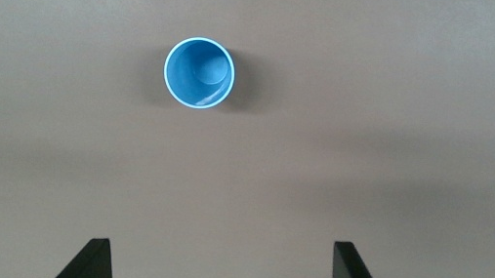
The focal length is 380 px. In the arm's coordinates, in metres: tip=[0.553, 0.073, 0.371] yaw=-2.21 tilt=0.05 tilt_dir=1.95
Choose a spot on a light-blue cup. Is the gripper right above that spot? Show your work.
Light-blue cup: pixel (199, 70)
Going straight down, the gripper lands at: (247, 112)
Offset right in the image ≈ -0.064 m
Offset up in the image ≈ 0.059 m
Image right, in the arm's axes = (cos(yaw), sin(yaw)) = (cos(-2.21), sin(-2.21)) = (-0.597, -0.803)
Image up, in the arm's axes = (-sin(yaw), cos(yaw)) = (0.803, -0.597)
Move = offset right × image right + offset up × image up = -0.064 × (-0.597, -0.803) + 0.059 × (0.803, -0.597) = (0.086, 0.016) m
New position = tip + move = (0.553, 0.073) + (0.086, 0.016) = (0.639, 0.089) m
Length of the move = √(0.086² + 0.016²) = 0.087 m
Lined up (within 0.02 m)? 0.087 ≥ 0.02, so no
